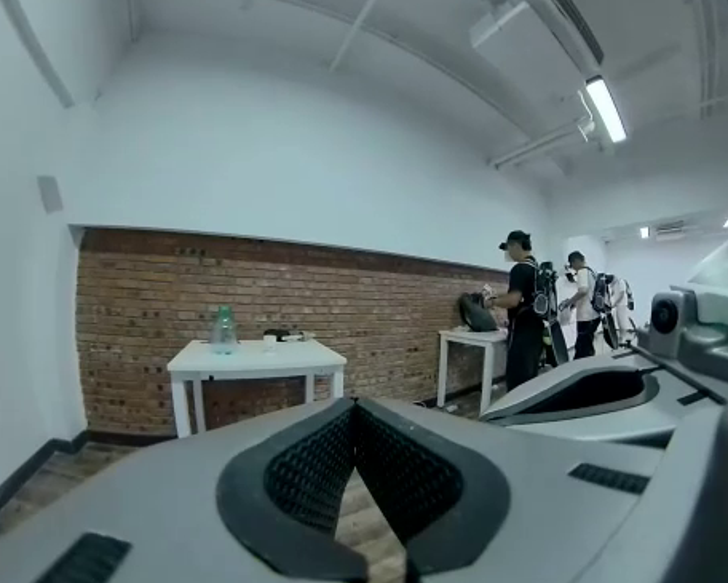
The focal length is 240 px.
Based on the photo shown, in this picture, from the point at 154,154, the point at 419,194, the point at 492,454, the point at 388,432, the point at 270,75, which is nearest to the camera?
the point at 492,454

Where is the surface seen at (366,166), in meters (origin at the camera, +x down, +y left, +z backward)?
(-1.000, -0.026, -1.808)

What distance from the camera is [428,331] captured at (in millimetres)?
2236

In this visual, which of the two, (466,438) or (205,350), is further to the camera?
(205,350)

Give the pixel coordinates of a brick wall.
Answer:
(146, 305)

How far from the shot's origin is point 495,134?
2.574 m

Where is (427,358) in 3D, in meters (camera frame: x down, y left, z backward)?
(0.631, -0.593, -2.215)

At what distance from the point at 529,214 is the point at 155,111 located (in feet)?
14.442

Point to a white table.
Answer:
(257,356)

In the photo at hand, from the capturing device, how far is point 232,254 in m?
1.454

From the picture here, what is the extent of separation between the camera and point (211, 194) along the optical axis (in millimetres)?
1265

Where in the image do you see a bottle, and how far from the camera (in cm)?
(221, 329), 106.8 cm

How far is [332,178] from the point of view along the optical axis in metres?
1.662

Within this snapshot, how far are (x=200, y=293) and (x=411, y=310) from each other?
1.659 metres

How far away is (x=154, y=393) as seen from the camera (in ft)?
3.848

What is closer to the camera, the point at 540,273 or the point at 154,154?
the point at 154,154

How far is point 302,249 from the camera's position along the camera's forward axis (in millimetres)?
1687

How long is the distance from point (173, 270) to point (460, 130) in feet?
10.458

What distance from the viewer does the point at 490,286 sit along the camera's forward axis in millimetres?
2755

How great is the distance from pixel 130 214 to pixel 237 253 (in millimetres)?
712
